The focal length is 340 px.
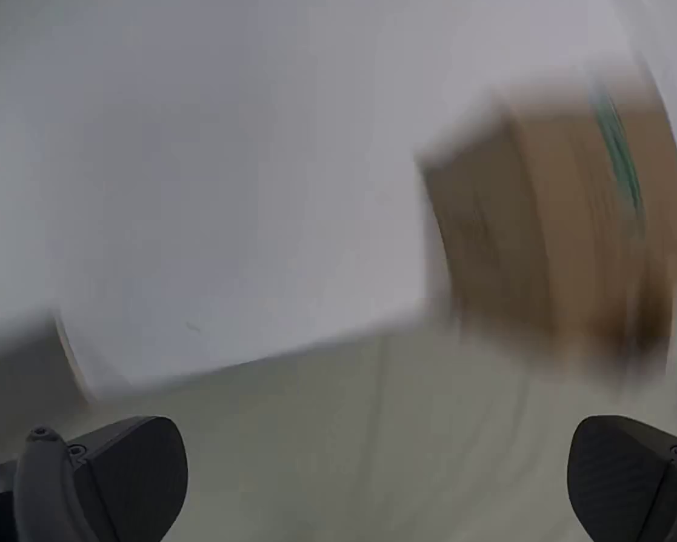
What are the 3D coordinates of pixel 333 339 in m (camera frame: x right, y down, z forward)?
(-0.019, 0.238, 1.179)

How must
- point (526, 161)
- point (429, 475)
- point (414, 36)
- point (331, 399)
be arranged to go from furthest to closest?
point (414, 36) → point (331, 399) → point (526, 161) → point (429, 475)

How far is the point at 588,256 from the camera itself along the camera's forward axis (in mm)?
561

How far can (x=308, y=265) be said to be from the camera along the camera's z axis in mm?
1150

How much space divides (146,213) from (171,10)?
2.655 ft

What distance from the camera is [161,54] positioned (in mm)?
1020

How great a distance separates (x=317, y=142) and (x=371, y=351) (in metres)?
0.70

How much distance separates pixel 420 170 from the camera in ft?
3.70

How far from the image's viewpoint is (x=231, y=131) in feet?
3.55

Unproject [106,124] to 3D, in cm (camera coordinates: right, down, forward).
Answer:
(-89.5, -53.6, 104.5)

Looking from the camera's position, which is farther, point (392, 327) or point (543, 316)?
point (392, 327)

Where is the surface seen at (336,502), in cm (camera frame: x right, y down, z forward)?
(-1.0, 33.2, 42.4)

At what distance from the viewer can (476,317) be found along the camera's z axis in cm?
100.3

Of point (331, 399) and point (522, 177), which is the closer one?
point (522, 177)

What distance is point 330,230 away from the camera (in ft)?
3.74

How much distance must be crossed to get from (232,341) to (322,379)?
0.44 m

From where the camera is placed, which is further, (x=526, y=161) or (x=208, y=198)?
(x=208, y=198)

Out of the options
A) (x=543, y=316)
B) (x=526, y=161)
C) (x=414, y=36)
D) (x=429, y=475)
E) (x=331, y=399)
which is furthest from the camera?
(x=414, y=36)

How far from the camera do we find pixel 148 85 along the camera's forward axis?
1036 millimetres

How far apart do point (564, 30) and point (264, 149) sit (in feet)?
4.61

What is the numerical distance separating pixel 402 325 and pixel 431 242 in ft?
1.01

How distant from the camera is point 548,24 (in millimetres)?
1045

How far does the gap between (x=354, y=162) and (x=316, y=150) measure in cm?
13.6
